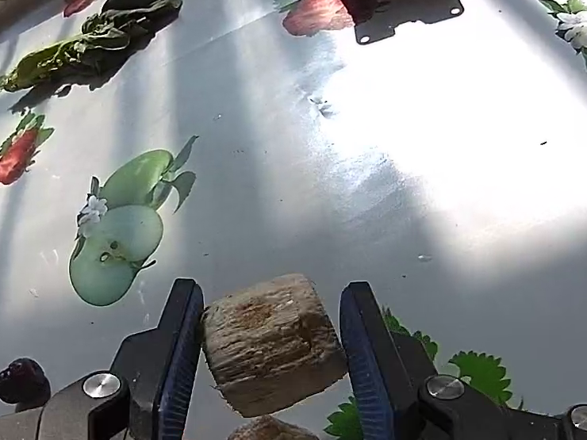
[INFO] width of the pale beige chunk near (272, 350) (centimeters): 2.8
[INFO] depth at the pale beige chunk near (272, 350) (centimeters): 9.7
